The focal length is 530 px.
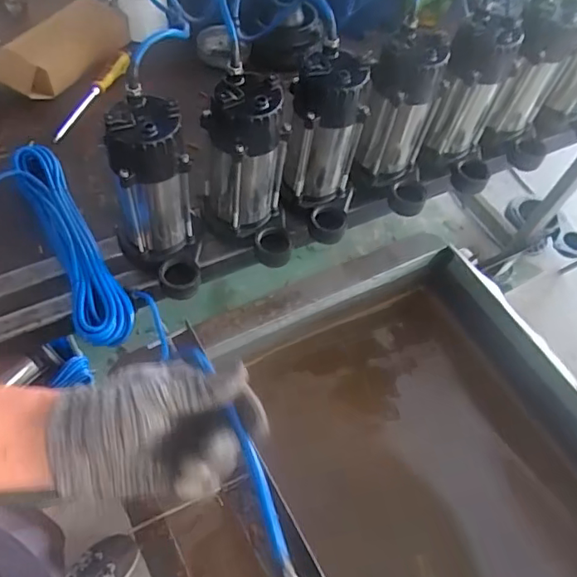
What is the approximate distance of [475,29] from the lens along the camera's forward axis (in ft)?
2.44

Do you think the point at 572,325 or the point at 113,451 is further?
the point at 572,325

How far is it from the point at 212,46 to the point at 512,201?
119.0 centimetres

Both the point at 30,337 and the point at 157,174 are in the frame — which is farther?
the point at 30,337

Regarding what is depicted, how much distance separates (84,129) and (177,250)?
32.4cm

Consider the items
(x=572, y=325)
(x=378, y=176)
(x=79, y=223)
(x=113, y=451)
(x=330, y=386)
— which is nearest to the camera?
(x=113, y=451)

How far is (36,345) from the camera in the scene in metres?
0.69

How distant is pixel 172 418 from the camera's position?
34.8cm

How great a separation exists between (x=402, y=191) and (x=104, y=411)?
0.62m

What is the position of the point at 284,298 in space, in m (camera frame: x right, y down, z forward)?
(-0.008, 0.014, 0.746)

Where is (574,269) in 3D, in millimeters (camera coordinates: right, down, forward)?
(900, -60, 1781)

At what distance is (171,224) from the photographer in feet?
2.46

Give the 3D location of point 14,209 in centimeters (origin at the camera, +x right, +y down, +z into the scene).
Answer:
(-39.9, -11.5, 74.3)

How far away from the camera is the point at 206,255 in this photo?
78.0cm

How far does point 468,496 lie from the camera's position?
2.734 feet

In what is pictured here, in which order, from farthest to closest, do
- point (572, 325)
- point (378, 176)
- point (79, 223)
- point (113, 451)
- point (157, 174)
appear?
point (572, 325), point (378, 176), point (79, 223), point (157, 174), point (113, 451)

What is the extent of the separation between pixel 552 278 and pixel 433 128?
1.16 metres

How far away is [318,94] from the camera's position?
2.249 ft

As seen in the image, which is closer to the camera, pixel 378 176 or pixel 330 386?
pixel 378 176

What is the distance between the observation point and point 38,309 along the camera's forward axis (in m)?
0.69

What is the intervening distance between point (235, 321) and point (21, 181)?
14.71 inches

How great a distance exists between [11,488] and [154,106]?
434mm

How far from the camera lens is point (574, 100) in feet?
3.18
